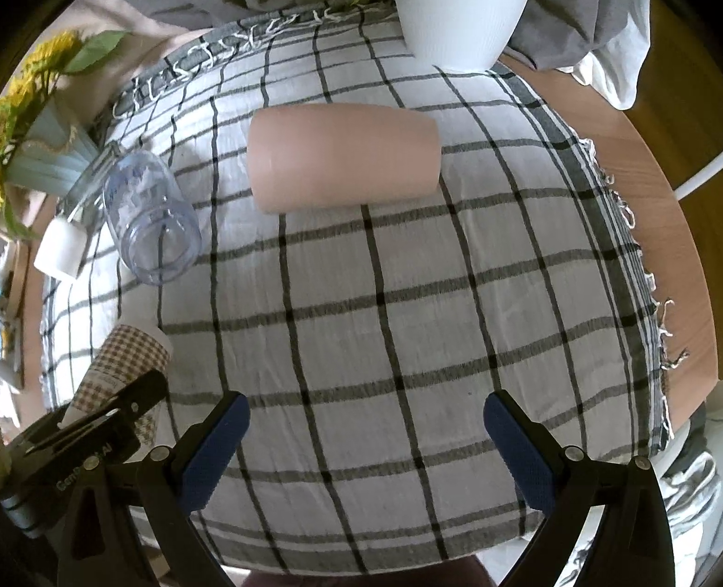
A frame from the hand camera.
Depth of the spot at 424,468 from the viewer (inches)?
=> roughly 5.9in
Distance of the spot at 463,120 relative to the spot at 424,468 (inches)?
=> roughly 10.8in
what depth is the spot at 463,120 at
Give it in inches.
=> roughly 8.2in
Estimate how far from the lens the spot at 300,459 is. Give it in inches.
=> roughly 6.2in
